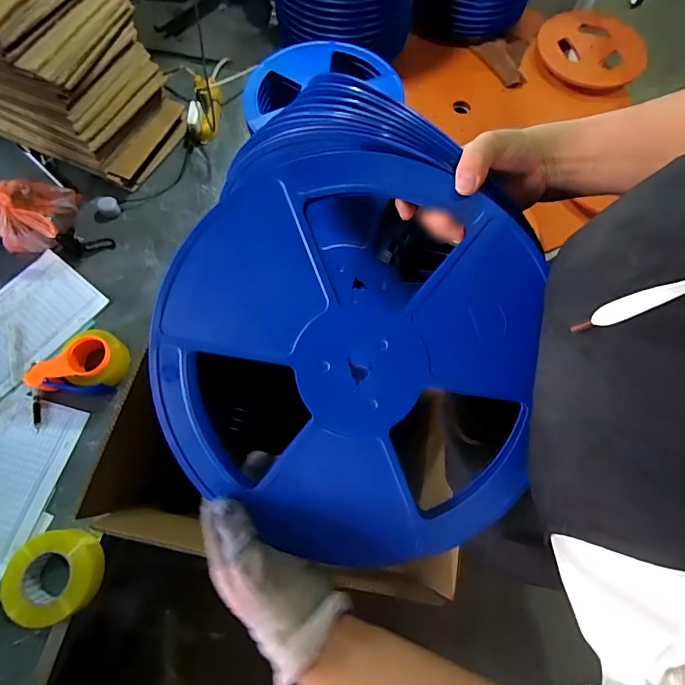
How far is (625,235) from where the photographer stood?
235 millimetres

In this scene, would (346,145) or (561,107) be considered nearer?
(346,145)

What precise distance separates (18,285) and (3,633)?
0.66 meters

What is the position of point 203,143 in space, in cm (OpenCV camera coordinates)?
(-34.4, -49.4, 104.5)

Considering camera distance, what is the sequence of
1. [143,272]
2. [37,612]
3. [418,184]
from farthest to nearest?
1. [143,272]
2. [37,612]
3. [418,184]

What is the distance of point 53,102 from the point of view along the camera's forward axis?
0.82 m

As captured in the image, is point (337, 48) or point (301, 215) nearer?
point (301, 215)

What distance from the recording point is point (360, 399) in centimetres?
32.8

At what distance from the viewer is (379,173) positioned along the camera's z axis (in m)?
0.31

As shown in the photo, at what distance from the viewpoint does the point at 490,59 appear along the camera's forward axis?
41.25 inches

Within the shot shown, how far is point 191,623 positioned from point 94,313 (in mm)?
857

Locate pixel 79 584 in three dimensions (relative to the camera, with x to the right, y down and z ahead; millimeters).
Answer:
(-421, 388, 694)

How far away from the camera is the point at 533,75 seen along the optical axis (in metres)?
1.02

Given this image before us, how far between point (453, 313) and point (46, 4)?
92.7 cm

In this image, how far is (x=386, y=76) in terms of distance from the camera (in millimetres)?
876

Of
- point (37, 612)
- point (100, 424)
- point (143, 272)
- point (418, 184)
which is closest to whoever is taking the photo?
point (418, 184)

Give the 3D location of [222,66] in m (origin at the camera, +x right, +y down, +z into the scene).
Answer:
(-0.330, -0.762, 1.156)

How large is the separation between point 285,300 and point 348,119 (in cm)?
15.1

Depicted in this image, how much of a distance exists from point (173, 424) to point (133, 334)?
627mm

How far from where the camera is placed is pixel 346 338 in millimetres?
321

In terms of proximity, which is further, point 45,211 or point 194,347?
point 45,211

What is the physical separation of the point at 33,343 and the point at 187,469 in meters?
0.74

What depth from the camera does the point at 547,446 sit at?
0.26m
